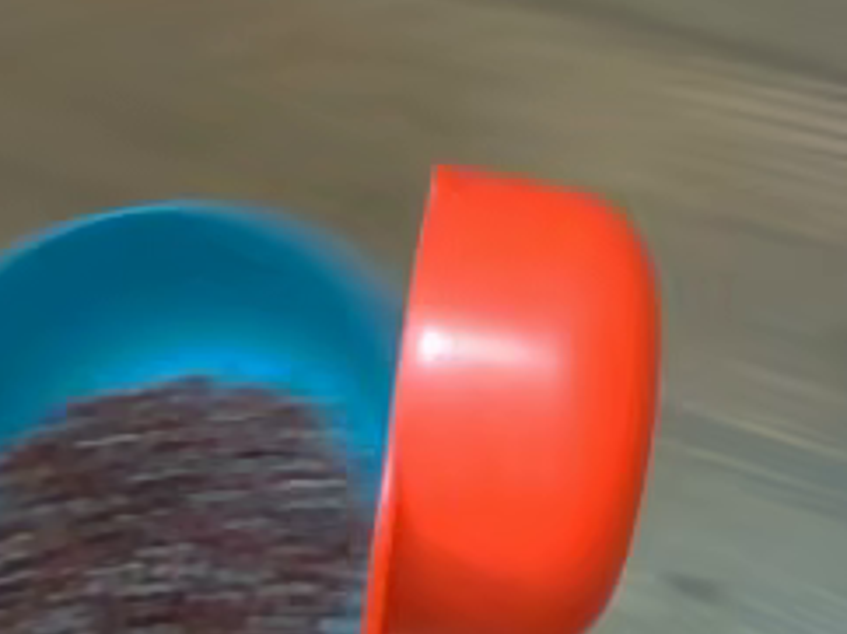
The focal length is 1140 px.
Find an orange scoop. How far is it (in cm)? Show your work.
Location: (530, 324)
Edge pixels: (382, 486), (631, 524)
Apparent size = sqrt((631 - 382)**2 + (524 - 486)**2) = 252 px
Actual size ~ 2.8 cm
Depth = focal length * actual size / apparent size = 1140 * 2.8 / 252 = 12.7 cm
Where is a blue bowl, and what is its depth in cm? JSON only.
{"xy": [141, 295], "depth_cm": 35.6}
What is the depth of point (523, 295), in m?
0.121
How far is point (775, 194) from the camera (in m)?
0.424
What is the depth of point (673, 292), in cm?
41.4
